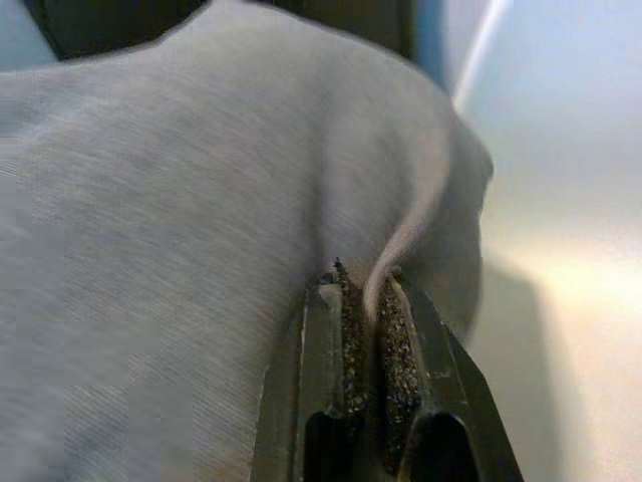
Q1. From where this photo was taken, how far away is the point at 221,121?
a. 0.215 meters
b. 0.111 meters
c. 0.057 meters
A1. b

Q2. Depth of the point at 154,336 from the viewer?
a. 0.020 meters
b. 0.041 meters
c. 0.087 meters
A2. c

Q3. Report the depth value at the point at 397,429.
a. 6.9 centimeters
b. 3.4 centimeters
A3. a

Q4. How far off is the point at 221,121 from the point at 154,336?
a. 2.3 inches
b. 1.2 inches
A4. a

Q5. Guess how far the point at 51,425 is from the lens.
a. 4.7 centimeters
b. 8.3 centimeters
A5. b

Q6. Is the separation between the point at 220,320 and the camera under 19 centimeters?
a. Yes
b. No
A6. a

